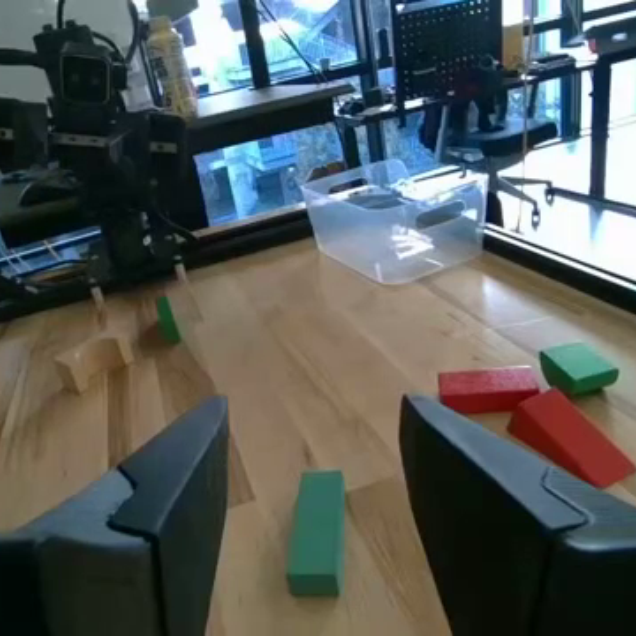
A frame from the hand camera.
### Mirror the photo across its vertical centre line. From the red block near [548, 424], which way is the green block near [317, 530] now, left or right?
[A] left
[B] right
B

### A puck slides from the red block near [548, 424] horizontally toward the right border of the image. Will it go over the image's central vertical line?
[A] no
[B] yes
A

